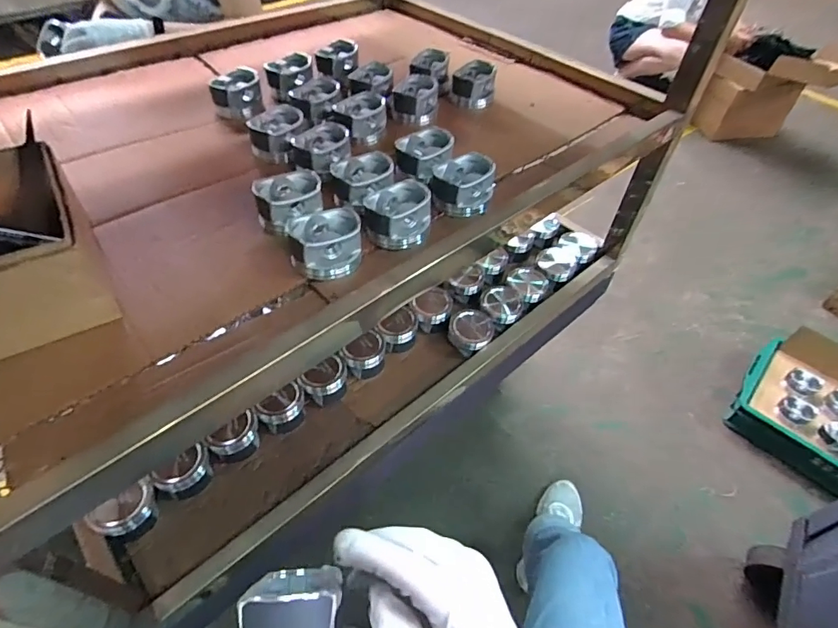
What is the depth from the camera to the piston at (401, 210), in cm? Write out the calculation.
Opposite edges: (397, 182), (397, 250)
True size across the line of sight ~ 8.1 cm
Size in pixels = 250 - 182 = 68 px
Focal length ~ 470 px
Depth = focal length * true size / size in pixels = 470 * 8.1 / 68 = 56.0 cm
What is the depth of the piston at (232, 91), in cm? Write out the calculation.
Opposite edges: (238, 67), (238, 123)
True size across the line of sight ~ 8.8 cm
Size in pixels = 123 - 67 = 56 px
Depth = focal length * true size / size in pixels = 470 * 8.8 / 56 = 73.9 cm
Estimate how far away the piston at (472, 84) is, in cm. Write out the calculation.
Opposite edges: (475, 59), (474, 110)
True size across the line of sight ~ 8.3 cm
Size in pixels = sqrt((475 - 474)**2 + (110 - 59)**2) = 51 px
Depth = focal length * true size / size in pixels = 470 * 8.3 / 51 = 76.5 cm
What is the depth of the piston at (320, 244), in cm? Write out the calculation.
Opposite edges: (288, 243), (362, 243)
True size across the line of sight ~ 8.0 cm
Size in pixels = 362 - 288 = 74 px
Depth = focal length * true size / size in pixels = 470 * 8.0 / 74 = 50.8 cm
